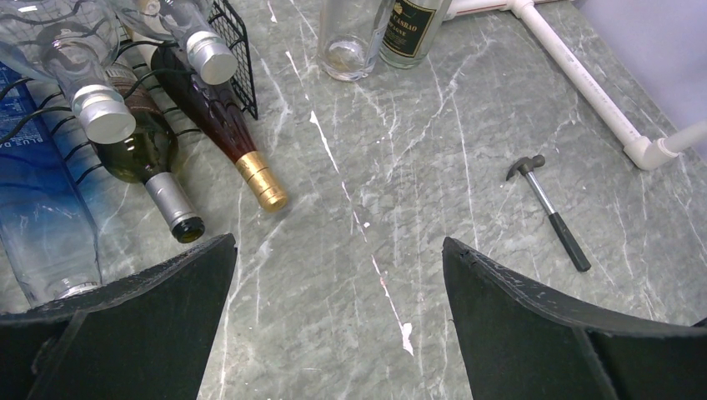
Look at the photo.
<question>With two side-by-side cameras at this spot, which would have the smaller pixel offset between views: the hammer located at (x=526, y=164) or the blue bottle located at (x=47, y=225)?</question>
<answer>The hammer</answer>
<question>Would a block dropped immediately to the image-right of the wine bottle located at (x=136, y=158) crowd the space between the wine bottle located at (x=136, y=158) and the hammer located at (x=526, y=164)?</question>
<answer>Yes</answer>
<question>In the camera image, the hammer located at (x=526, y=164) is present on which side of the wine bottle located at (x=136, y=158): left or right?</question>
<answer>Right</answer>
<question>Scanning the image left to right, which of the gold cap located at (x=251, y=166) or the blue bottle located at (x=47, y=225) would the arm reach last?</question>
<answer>The gold cap</answer>
